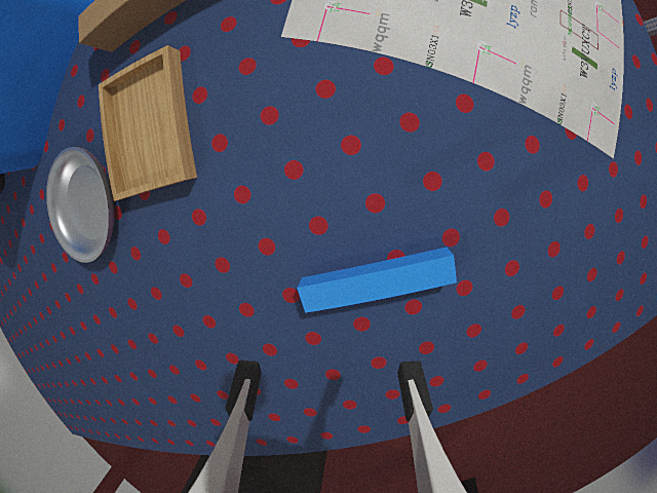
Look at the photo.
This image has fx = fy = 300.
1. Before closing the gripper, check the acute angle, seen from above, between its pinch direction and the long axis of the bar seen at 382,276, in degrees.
around 15 deg
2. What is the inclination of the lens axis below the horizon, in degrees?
around 72 deg
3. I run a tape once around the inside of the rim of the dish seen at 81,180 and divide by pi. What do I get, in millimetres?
around 114mm
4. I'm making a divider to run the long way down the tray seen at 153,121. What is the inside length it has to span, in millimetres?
around 101mm
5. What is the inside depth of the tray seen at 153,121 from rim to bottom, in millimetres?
around 12mm
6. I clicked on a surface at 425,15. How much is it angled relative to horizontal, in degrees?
around 0 deg
